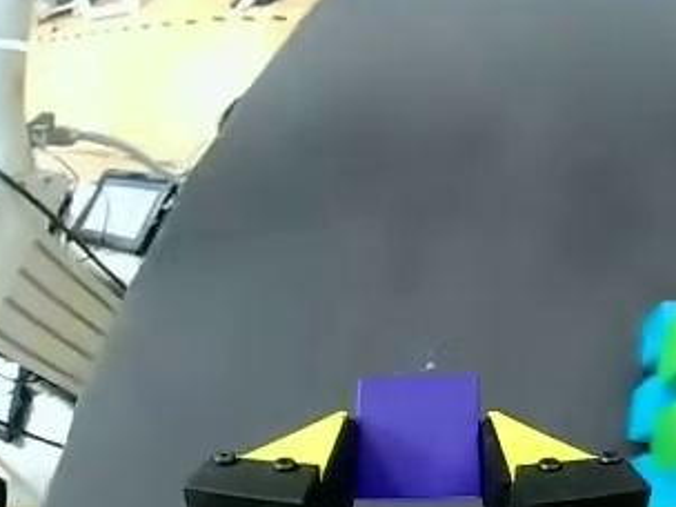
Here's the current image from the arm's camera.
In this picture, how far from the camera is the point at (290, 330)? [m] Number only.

0.277

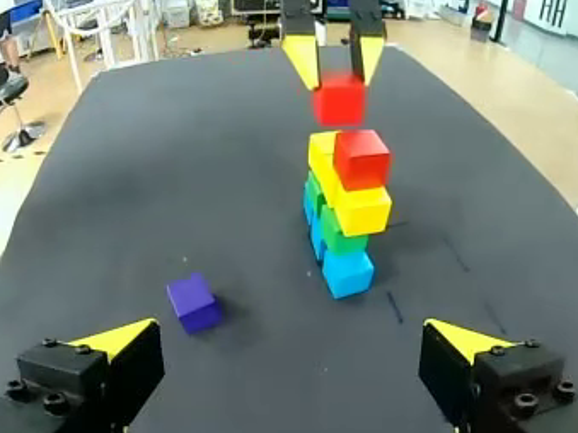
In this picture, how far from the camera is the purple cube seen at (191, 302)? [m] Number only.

0.246

